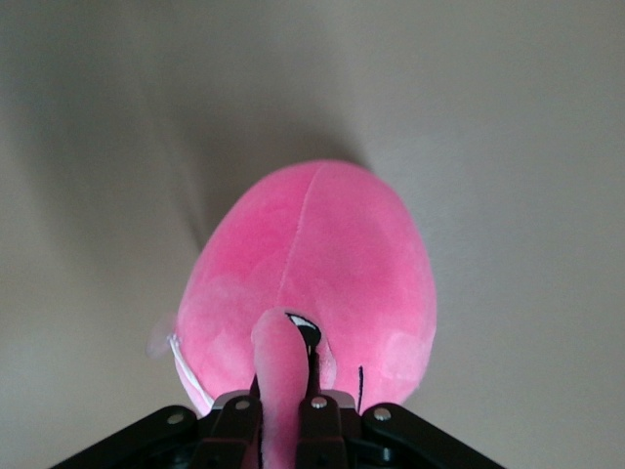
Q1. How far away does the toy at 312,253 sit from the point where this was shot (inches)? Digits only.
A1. 7.2

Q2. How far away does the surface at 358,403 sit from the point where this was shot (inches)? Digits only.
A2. 7.2

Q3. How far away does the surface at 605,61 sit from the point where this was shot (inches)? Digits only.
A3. 11.5

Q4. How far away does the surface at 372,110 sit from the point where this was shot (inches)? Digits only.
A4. 12.2

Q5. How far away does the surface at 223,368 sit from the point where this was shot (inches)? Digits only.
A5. 6.7

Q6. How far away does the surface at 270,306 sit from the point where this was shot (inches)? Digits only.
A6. 6.4

